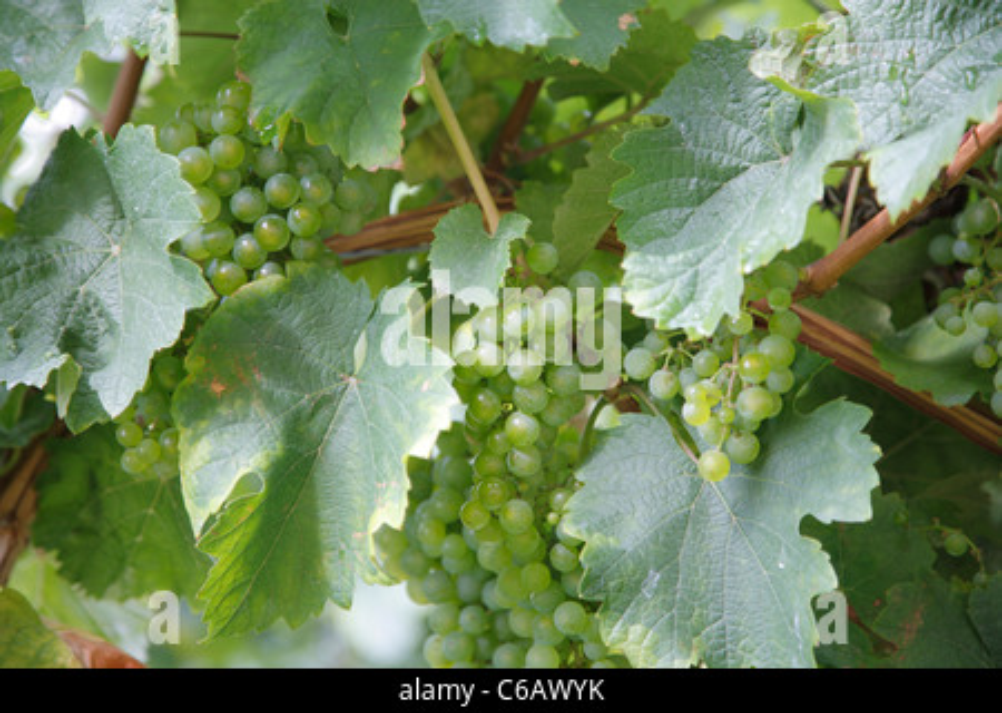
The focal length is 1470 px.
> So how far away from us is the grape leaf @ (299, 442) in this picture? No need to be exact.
54 cm
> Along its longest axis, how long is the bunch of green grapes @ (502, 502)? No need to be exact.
16 cm
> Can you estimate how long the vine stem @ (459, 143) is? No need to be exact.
7 cm
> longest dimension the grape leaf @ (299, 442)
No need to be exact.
13 cm
